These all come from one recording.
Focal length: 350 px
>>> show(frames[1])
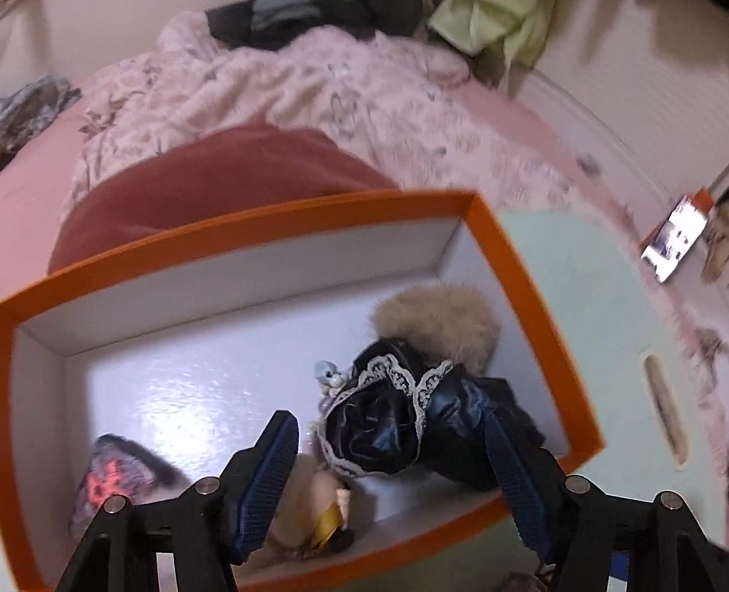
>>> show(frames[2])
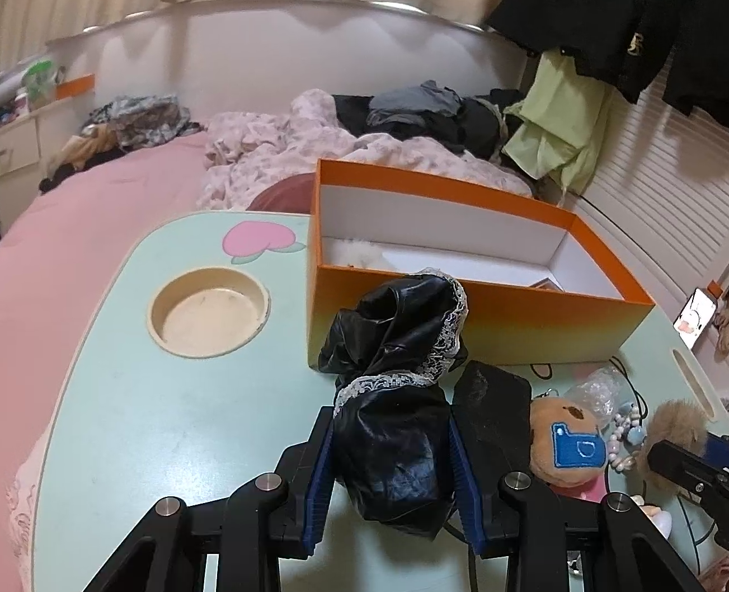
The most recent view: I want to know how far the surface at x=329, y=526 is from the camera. 12.1 cm
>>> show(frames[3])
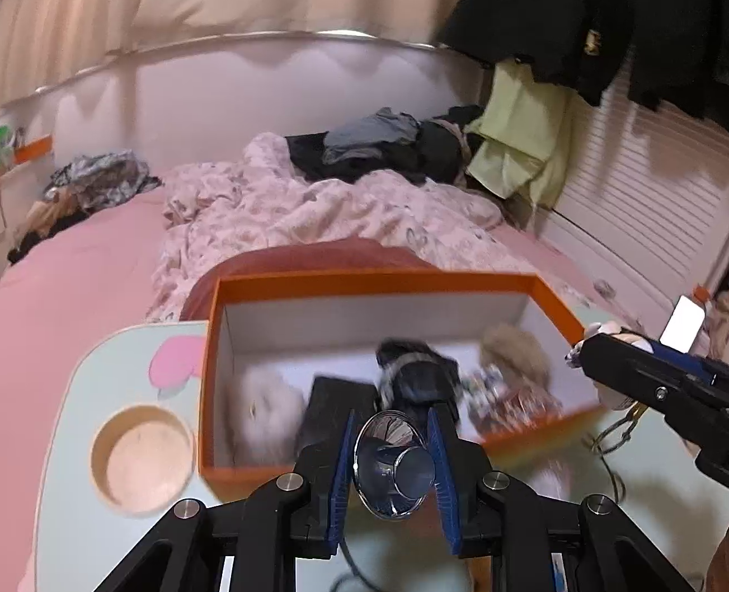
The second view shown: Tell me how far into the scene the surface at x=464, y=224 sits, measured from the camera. 28.7 cm
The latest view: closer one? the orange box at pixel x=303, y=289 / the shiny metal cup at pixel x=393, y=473 the shiny metal cup
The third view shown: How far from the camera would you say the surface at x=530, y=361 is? 22.3 cm
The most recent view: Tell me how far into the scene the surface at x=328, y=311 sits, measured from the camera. 24.2 cm
